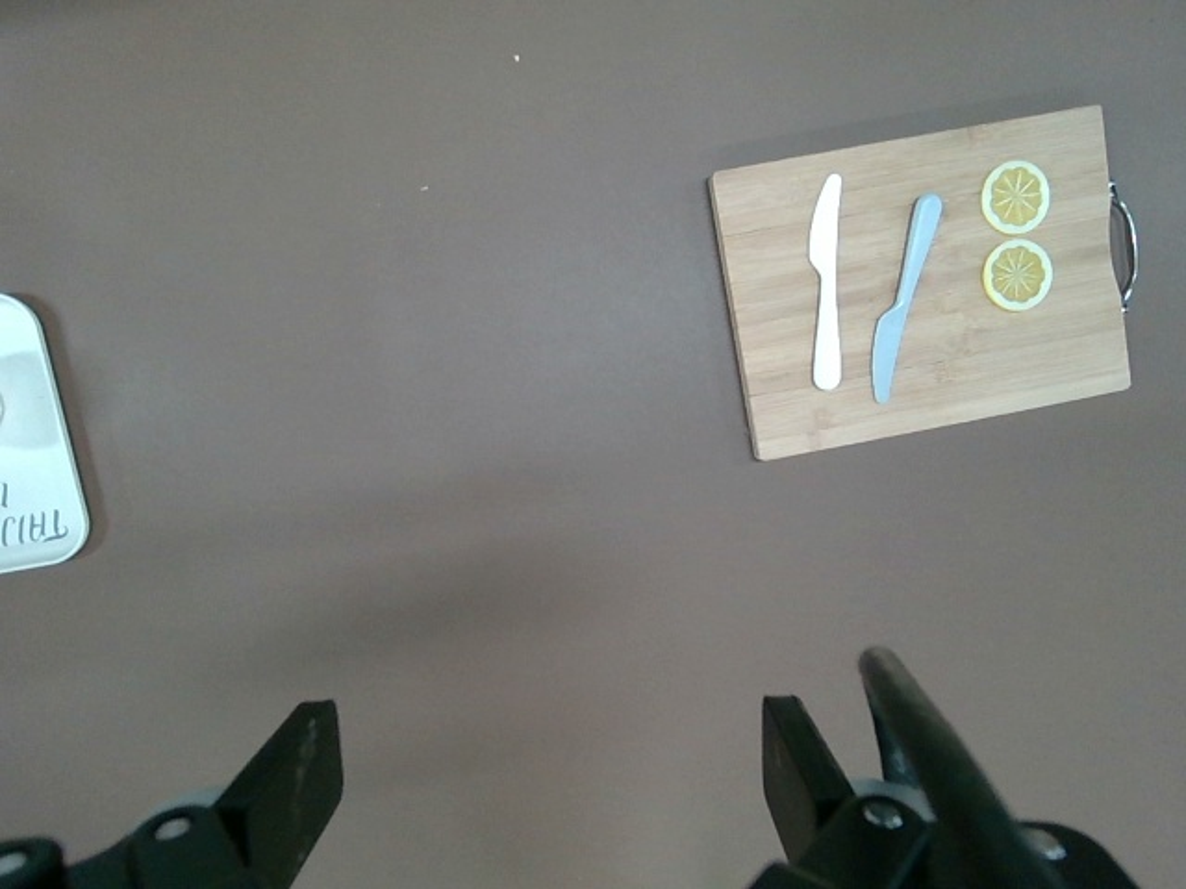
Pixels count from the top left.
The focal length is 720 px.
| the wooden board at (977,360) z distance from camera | 60.0 cm |
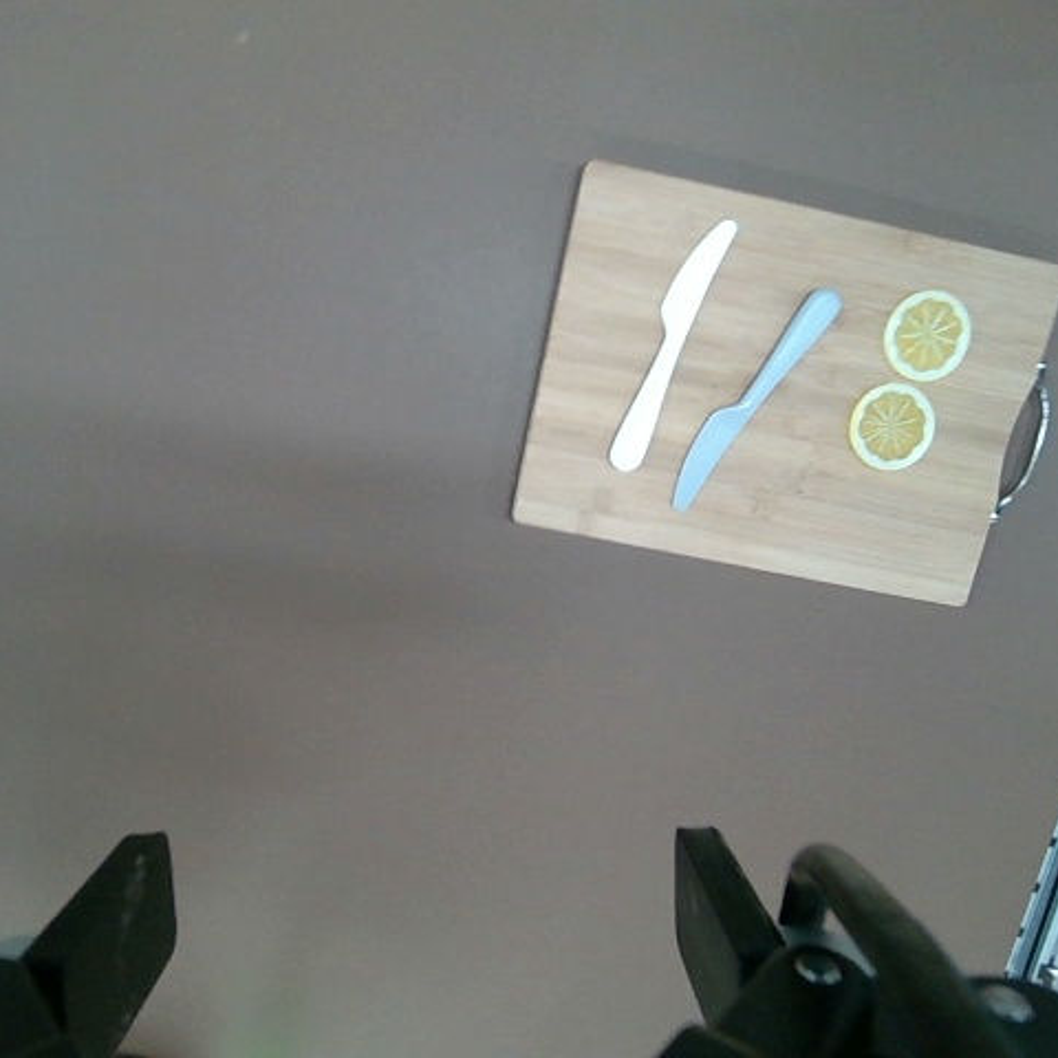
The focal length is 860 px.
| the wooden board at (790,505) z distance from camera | 58.6 cm |
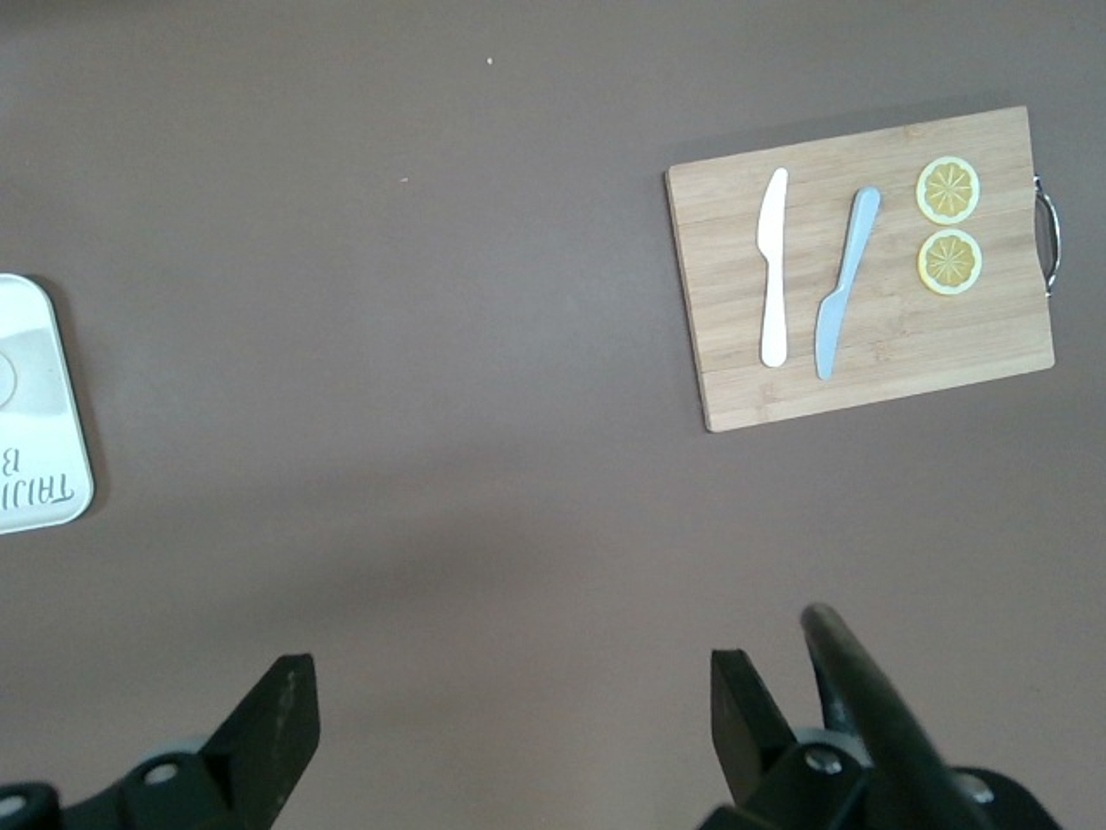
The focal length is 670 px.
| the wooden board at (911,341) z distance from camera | 60.7 cm |
